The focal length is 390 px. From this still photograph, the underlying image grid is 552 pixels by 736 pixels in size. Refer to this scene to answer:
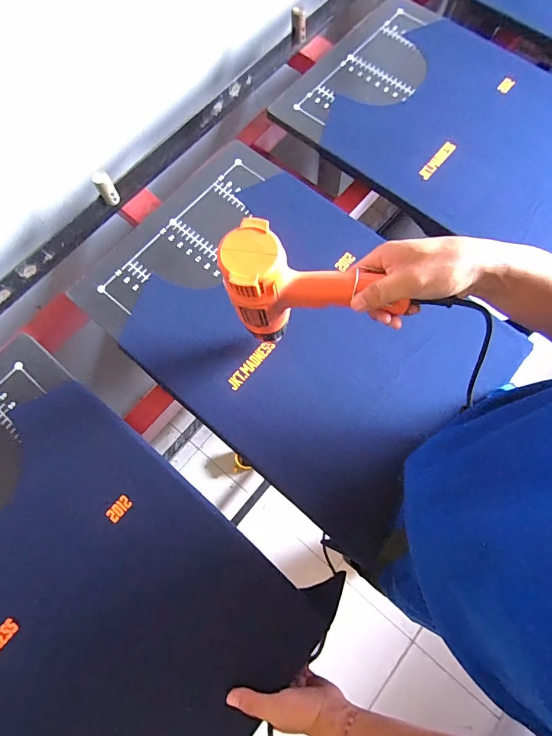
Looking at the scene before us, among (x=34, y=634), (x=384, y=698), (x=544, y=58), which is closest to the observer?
(x=34, y=634)

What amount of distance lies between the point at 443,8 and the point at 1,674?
1.355 metres

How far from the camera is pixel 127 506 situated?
522 mm

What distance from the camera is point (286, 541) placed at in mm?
1255

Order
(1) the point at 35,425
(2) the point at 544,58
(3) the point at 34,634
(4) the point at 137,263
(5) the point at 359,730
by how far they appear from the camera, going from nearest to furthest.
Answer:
(5) the point at 359,730 < (3) the point at 34,634 < (1) the point at 35,425 < (4) the point at 137,263 < (2) the point at 544,58

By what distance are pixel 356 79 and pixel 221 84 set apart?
286mm

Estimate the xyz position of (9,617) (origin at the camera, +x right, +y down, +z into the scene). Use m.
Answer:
(-0.334, 0.311, 0.492)

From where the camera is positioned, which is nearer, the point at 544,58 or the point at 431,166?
the point at 431,166

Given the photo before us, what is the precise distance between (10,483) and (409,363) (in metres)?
0.582

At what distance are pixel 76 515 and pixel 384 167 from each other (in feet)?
2.349

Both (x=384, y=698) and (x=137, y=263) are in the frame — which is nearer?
(x=137, y=263)

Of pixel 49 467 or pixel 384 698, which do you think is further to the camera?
pixel 384 698

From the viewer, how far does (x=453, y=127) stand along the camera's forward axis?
70.6 cm

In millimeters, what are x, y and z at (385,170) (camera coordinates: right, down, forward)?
(185, -335, 668)

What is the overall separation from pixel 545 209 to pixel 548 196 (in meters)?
0.027

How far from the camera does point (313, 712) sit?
17.61 inches

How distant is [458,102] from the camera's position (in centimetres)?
71.9

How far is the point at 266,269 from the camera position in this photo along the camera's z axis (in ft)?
1.162

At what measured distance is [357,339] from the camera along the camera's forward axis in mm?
577

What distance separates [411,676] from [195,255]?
1294 mm

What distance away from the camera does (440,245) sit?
1.138 feet

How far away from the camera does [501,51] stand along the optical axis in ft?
2.497

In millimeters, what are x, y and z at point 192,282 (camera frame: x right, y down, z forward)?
(-133, -136, 623)
